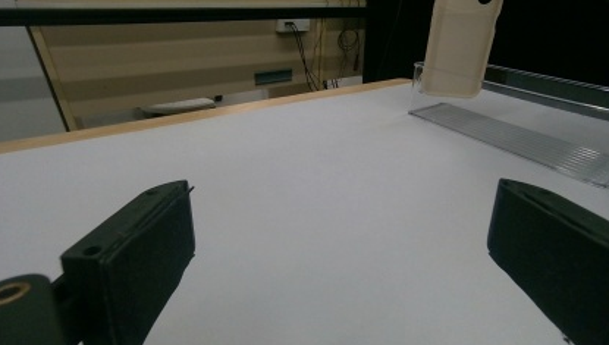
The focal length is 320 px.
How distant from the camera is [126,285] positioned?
0.062 m

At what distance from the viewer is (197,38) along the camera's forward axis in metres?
1.348

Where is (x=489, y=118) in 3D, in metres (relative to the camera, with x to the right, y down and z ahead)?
(0.273, -0.080, 0.467)

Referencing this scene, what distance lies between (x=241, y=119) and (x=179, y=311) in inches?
12.15

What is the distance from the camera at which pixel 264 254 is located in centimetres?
22.3

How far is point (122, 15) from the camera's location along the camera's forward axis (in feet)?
3.021

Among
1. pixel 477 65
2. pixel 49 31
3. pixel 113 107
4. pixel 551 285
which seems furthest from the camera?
pixel 113 107

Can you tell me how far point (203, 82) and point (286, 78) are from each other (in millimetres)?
437

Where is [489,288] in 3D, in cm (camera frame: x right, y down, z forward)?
(11.7, 7.4, 20.0)

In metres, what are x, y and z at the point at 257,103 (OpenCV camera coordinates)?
(-0.083, -0.122, 0.564)

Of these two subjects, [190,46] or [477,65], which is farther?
[190,46]

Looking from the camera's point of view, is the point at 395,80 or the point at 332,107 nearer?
the point at 332,107

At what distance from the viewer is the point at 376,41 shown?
5.039 feet

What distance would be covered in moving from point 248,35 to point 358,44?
0.647m

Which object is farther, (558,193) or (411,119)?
(411,119)

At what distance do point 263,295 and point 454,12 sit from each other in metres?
0.422

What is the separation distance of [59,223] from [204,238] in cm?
11.7

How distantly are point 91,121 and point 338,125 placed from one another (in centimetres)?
132.4

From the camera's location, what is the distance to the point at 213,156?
35.1cm

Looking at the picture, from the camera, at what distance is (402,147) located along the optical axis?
0.381 m

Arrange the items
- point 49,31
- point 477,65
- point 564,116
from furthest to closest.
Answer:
point 49,31
point 564,116
point 477,65

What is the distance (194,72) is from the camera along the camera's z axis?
140.8cm

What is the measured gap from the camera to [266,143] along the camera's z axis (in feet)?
1.260
